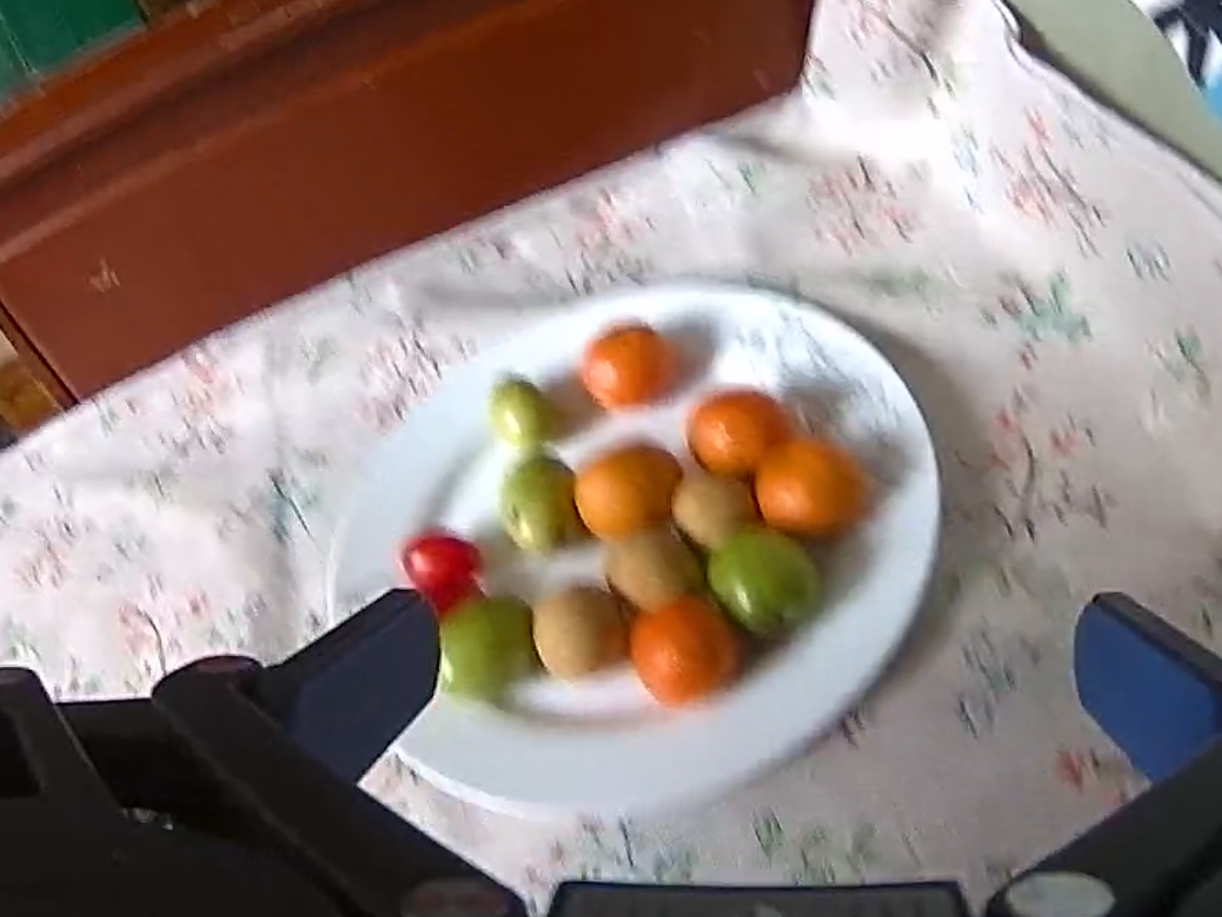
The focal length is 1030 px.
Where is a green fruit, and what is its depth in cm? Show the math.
Pixel: (765, 576)
Edges: (729, 536), (798, 620)
Apparent size = √((798 − 729)² + (620 − 536)²) = 109 px
Physical size ≈ 3.1 cm
Depth = focal length × physical size ÷ apparent size = 1030 × 3.1 ÷ 109 = 29.3 cm
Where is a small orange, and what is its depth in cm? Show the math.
Pixel: (811, 489)
Edges: (755, 487), (867, 487)
Apparent size = 867 − 755 = 112 px
Physical size ≈ 3.4 cm
Depth = focal length × physical size ÷ apparent size = 1030 × 3.4 ÷ 112 = 31.3 cm
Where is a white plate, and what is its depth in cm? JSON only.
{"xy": [550, 750], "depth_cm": 27.7}
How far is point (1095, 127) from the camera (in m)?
0.301
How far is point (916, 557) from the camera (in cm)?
29.4
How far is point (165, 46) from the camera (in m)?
0.339
